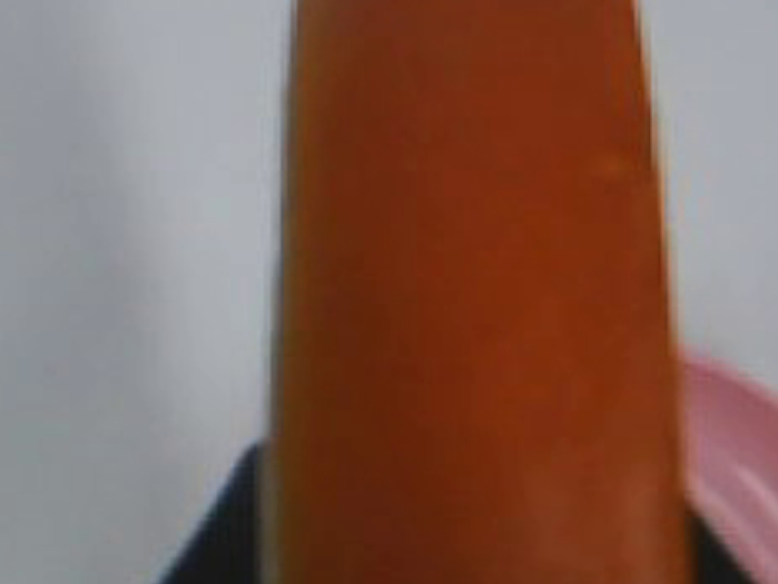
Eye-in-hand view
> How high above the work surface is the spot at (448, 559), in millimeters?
329
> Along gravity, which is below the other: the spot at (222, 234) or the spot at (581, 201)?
spot at (222, 234)
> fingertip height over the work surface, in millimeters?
283
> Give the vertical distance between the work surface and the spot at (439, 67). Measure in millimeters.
331
